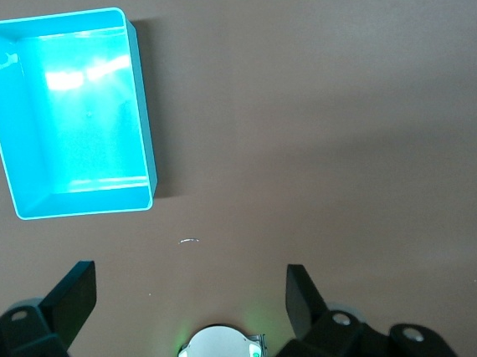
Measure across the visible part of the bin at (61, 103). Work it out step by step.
True span ≈ 32.4 cm
Opposite edges: (49, 15), (78, 215)
Apparent span = √((78 − 49)² + (215 − 15)²) = 202 px
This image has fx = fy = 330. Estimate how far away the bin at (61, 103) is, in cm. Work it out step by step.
Depth = focal length × true span ÷ apparent span = 330 × 32.4 ÷ 202 = 52.9 cm
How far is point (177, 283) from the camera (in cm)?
70.3
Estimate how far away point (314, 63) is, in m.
0.58
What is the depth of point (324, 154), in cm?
62.4
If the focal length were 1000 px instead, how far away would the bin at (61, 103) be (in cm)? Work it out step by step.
Depth = focal length × true span ÷ apparent span = 1000 × 32.4 ÷ 202 = 160.4 cm
